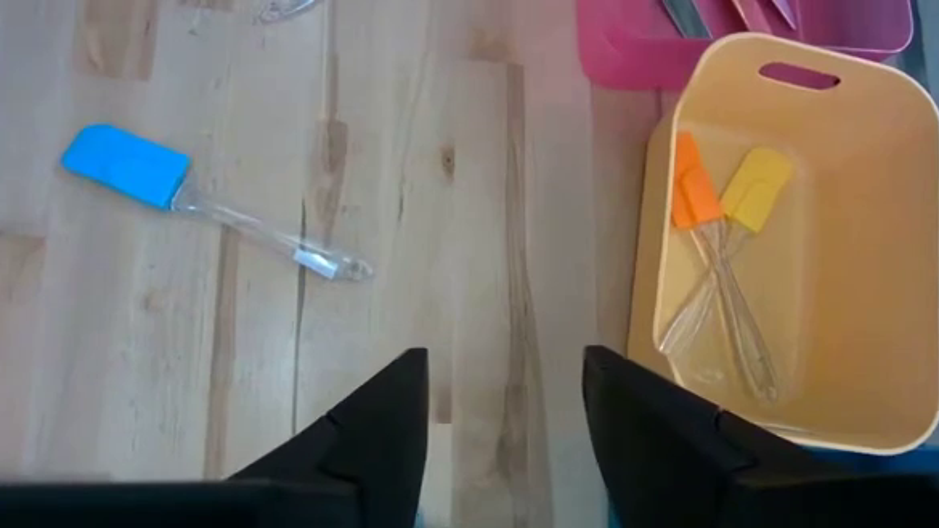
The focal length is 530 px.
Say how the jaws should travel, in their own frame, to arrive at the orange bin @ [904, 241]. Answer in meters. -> right 0.229; down 0.021; forward 0.179
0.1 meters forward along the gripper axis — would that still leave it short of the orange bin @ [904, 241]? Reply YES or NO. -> YES
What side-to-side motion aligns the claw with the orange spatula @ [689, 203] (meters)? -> right 0.130
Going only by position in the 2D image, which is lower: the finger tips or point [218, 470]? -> point [218, 470]
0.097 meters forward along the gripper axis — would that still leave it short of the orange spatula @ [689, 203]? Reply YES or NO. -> YES
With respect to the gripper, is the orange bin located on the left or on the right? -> right
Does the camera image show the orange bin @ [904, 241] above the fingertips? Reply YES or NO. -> YES
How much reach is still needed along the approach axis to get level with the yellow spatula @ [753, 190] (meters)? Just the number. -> 0.242
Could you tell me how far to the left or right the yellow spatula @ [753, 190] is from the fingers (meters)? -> right 0.175
